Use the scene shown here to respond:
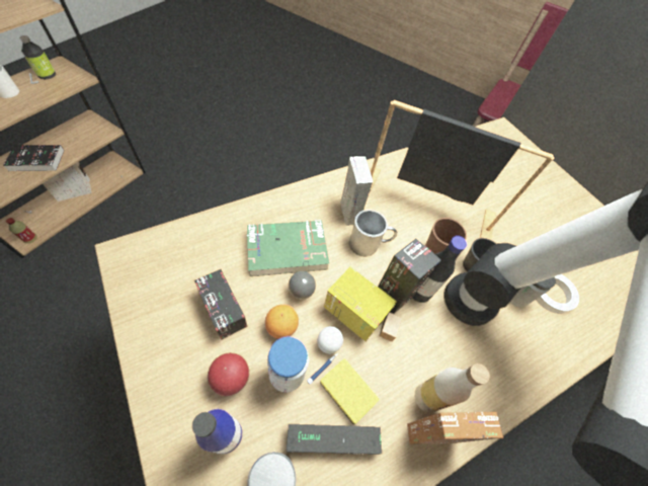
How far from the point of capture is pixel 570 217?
1060 mm

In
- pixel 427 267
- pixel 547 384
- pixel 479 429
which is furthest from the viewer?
pixel 547 384

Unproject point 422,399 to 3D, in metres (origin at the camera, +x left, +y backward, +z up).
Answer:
(-0.199, -0.690, -0.315)

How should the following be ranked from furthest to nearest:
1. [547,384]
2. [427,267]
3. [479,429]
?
[547,384] → [427,267] → [479,429]

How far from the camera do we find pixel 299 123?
2290 mm

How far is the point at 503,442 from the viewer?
1365 millimetres

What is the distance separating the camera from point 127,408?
1.30 meters

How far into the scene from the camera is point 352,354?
2.509 ft

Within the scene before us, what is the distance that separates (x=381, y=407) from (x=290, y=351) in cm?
25.3

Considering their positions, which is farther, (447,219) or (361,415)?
(447,219)

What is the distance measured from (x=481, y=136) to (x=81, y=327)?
64.72 inches

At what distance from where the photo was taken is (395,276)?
0.72 meters

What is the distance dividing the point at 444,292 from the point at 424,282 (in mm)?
111

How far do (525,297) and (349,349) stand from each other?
0.44 meters

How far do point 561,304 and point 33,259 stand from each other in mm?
2072

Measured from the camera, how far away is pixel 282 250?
85.4 centimetres

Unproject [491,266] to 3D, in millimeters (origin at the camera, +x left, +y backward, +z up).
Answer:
(-345, -704, -49)

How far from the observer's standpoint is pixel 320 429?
0.64 metres

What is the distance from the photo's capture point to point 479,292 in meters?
0.74

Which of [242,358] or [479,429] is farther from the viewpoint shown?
[242,358]

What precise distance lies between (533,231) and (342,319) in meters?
0.65

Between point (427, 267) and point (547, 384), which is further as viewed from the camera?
point (547, 384)

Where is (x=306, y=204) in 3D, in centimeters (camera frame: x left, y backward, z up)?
(5.1, -98.4, 11.2)
